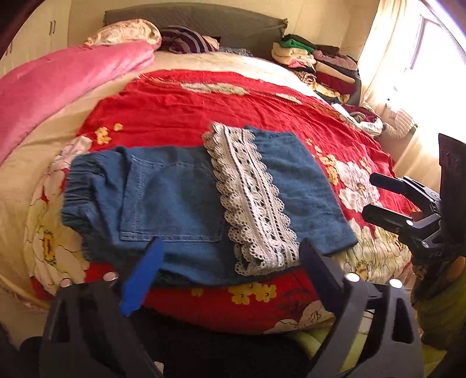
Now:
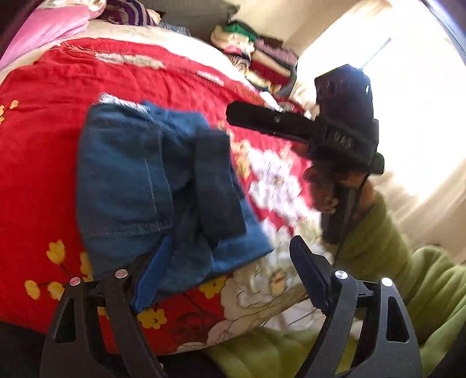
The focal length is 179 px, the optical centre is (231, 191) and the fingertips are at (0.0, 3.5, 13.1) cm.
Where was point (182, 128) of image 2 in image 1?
[283, 146]
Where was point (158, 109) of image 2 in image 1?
[259, 132]
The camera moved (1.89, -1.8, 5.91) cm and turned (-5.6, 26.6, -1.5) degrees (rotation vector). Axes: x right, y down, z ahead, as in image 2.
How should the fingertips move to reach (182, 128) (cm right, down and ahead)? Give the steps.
Same point in image 1: (283, 146)
Lens distortion: too large to triangulate
Depth by eye ≈ 20.6 cm
Right of the camera ≈ -6.1 cm
Down from the camera ≈ -7.9 cm
Offset = (right, down, depth) - fingertips = (-6.1, -7.9, 20.6) - (0.0, 3.5, 13.1) = (-6.1, -11.4, 7.5) cm
Would closing now pinch that exact spot? no
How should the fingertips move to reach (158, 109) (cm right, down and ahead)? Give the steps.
Same point in image 1: (259, 132)
Lens distortion: too large to triangulate
Depth by eye ≈ 20.2 cm
Right of the camera ≈ -9.5 cm
Down from the camera ≈ -10.8 cm
Offset = (right, down, depth) - fingertips = (-9.5, -10.8, 20.2) - (0.0, 3.5, 13.1) = (-9.5, -14.3, 7.1) cm
Would closing now pinch that exact spot? no
